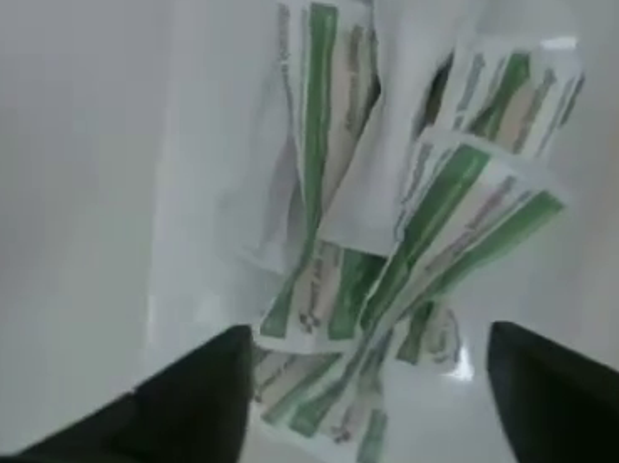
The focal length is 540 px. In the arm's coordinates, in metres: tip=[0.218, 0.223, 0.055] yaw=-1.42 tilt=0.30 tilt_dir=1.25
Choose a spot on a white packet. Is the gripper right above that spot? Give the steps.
White packet: at (331, 22)
Going straight down, the gripper lands at: (381, 316)
Error right in the picture ~ -0.013 m
Error up in the picture ~ 0.065 m
Picture right, in the arm's axes = (cos(yaw), sin(yaw)) = (cos(-1.42), sin(-1.42)) = (0.150, -0.989)
Picture up, in the arm's axes = (-sin(yaw), cos(yaw)) = (0.989, 0.150)
Move = error right * picture right + error up * picture up = -0.013 * (0.150, -0.989) + 0.065 * (0.989, 0.150) = (0.062, 0.023) m
Goal = tip + move = (0.218, 0.223) + (0.062, 0.023) = (0.280, 0.246) m
Length of the move = sqrt(0.062**2 + 0.023**2) = 0.066 m
Lined up (within 0.02 m)? 0.066 >= 0.02, so no
